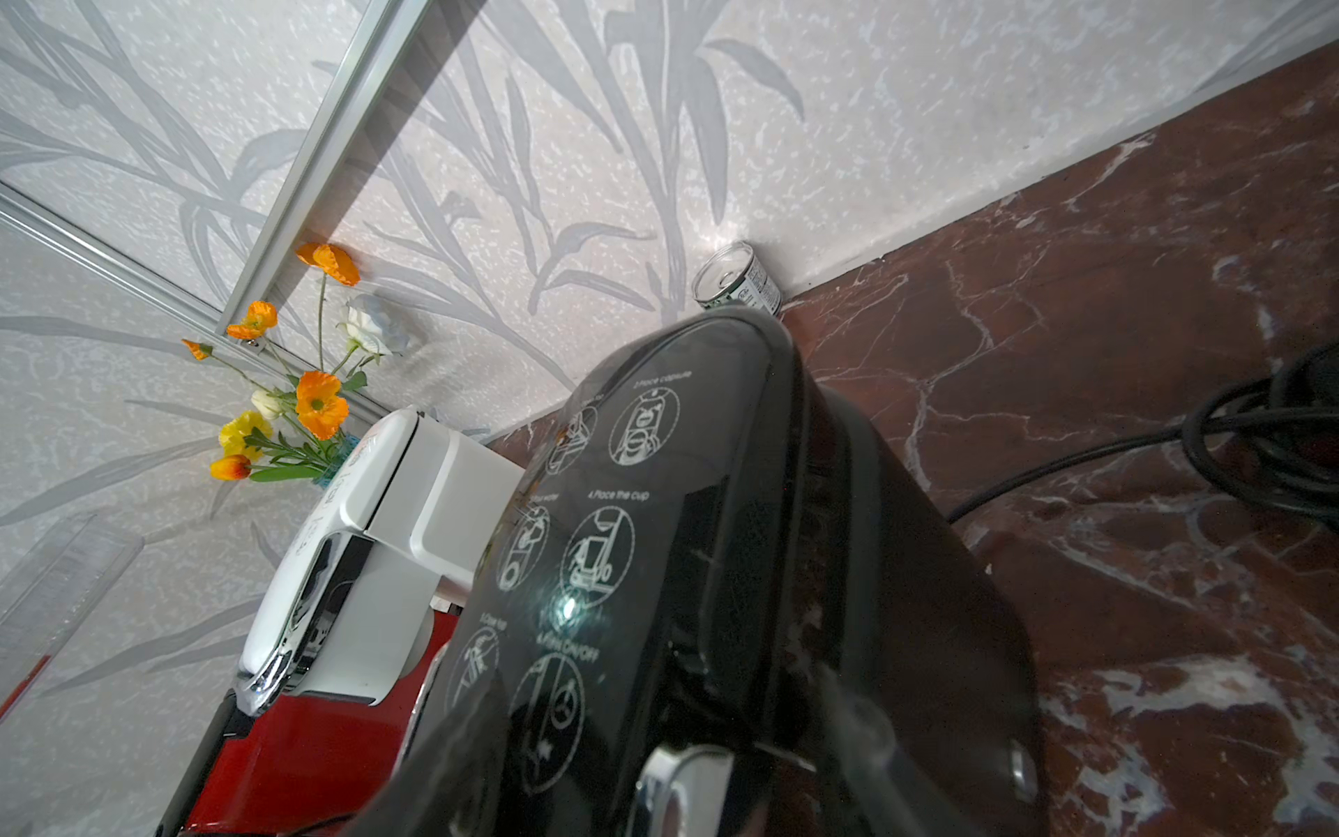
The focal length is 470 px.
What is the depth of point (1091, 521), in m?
0.24
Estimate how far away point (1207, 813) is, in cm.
18.0
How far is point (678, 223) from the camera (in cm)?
49.5
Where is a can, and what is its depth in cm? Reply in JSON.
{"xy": [732, 277], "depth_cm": 46.9}
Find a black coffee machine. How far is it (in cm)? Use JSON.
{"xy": [760, 451], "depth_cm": 10.7}
